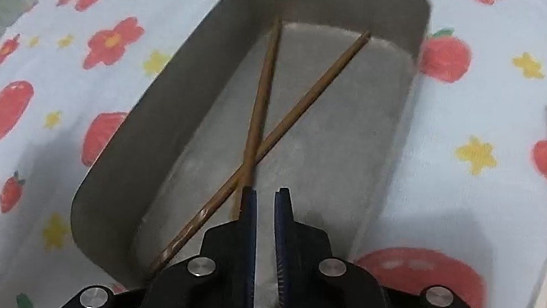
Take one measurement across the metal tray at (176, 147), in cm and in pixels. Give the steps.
True size ≈ 13.6 cm
Edge pixels: (168, 63), (377, 212)
Size in pixels = √((377 - 168)² + (212 - 63)²) = 257 px
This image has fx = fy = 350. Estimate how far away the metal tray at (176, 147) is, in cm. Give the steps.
Depth = focal length × true size / size in pixels = 350 × 13.6 / 257 = 18.5 cm
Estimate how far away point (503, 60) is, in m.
0.199
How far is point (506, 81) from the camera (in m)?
0.189
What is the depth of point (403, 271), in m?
0.143
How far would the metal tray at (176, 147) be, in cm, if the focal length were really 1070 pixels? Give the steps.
Depth = focal length × true size / size in pixels = 1070 × 13.6 / 257 = 56.6 cm
